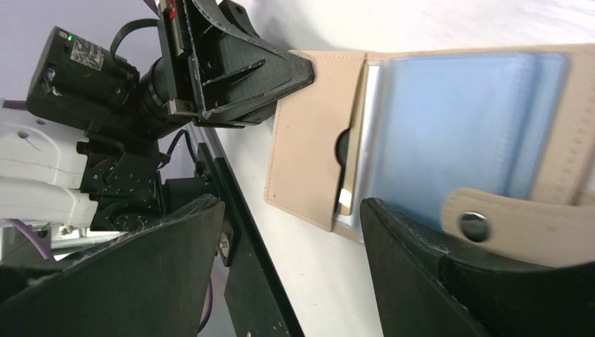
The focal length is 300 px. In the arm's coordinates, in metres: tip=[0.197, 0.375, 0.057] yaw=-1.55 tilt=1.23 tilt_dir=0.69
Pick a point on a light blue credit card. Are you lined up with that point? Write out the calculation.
Light blue credit card: at (456, 126)
Where the gripper would land if lowered vertically: (344, 197)
Gap right in the image ≈ 0.058 m
Gap up in the image ≈ 0.035 m
Image right, in the arm's axes = (cos(yaw), sin(yaw)) = (cos(-1.55), sin(-1.55)) = (0.021, -1.000)
Image up, in the arm's axes = (-sin(yaw), cos(yaw)) = (1.000, 0.021)
Move = gap right * image right + gap up * image up = 0.058 * (0.021, -1.000) + 0.035 * (1.000, 0.021) = (0.036, -0.057) m
New position = tip + move = (0.197, 0.375) + (0.036, -0.057) = (0.233, 0.318) m
Length of the move = sqrt(0.036^2 + (-0.057)^2) = 0.067 m
Lined up (within 0.02 m)? 0.067 >= 0.02, so no
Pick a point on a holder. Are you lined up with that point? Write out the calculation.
Holder: at (309, 140)
Where the gripper would land if lowered vertically: (344, 197)
Gap right in the image ≈ -0.022 m
Gap up in the image ≈ 0.031 m
Image right, in the arm's axes = (cos(yaw), sin(yaw)) = (cos(-1.55), sin(-1.55)) = (0.021, -1.000)
Image up, in the arm's axes = (-sin(yaw), cos(yaw)) = (1.000, 0.021)
Move = gap right * image right + gap up * image up = -0.022 * (0.021, -1.000) + 0.031 * (1.000, 0.021) = (0.031, 0.023) m
New position = tip + move = (0.197, 0.375) + (0.031, 0.023) = (0.228, 0.398) m
Length of the move = sqrt(0.031^2 + 0.023^2) = 0.039 m
Lined up (within 0.02 m)? 0.039 >= 0.02, so no
